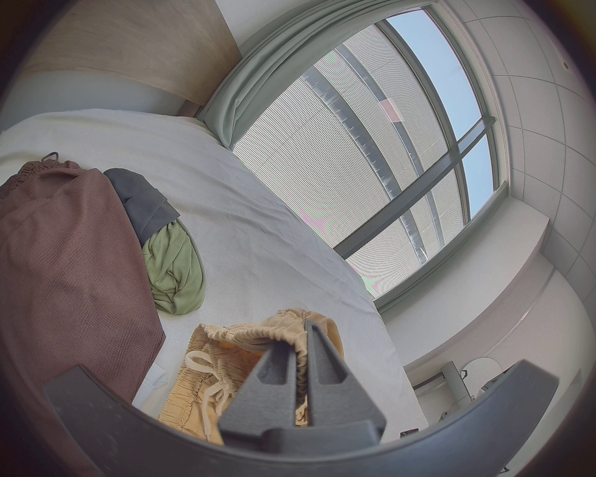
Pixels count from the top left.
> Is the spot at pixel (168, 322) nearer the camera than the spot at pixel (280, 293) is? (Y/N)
Y
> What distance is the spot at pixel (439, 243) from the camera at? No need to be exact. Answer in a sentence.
The spot at pixel (439, 243) has a depth from the camera of 163 cm.
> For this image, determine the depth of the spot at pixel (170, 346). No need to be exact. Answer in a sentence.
The camera is separated from the spot at pixel (170, 346) by 14 cm.
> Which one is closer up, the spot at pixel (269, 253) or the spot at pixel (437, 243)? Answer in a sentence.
Looking at the spot at pixel (269, 253) and the spot at pixel (437, 243), the camera sits closer to the spot at pixel (269, 253).
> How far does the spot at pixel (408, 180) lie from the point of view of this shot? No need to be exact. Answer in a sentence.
From where the picture was taken, the spot at pixel (408, 180) is about 130 cm away.
